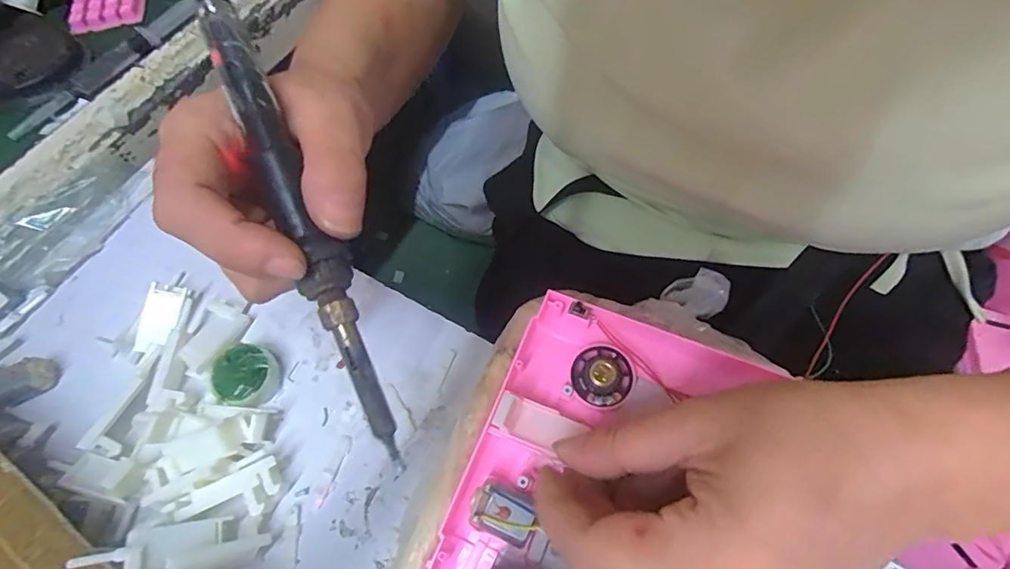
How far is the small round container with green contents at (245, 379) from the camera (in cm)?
28.0
